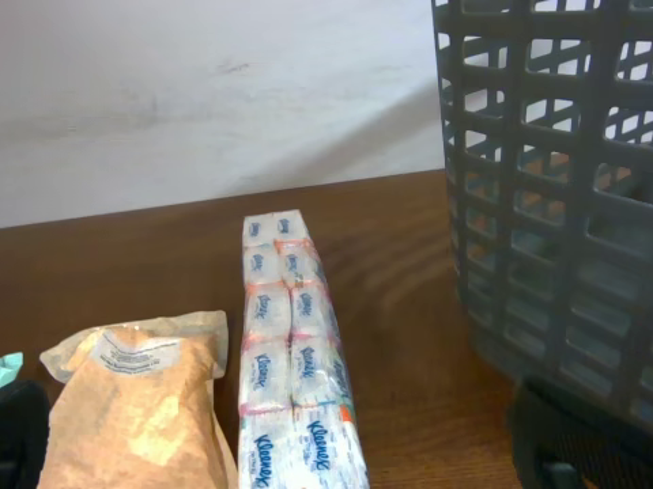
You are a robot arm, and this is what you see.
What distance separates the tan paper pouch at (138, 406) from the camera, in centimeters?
About 28.6 cm.
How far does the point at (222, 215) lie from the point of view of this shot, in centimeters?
About 57.5 cm.
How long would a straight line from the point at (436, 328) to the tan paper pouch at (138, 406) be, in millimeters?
About 229 mm.
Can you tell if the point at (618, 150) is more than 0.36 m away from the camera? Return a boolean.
False
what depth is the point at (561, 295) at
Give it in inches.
About 9.1 in.
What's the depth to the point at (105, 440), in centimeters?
About 26.0 cm.
